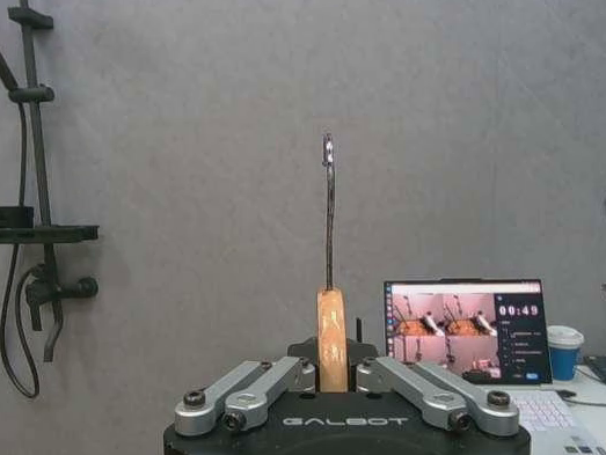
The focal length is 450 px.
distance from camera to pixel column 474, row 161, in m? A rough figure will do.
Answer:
Its depth is about 1.16 m.
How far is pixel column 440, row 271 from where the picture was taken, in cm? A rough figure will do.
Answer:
Close to 119 cm.
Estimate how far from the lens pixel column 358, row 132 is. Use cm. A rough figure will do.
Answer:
I'd estimate 118 cm.
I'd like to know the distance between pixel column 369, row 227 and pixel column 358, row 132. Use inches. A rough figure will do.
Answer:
Approximately 10 in.
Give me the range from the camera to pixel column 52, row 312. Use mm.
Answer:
1325 mm or so.
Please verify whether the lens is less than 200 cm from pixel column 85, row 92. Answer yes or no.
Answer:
yes
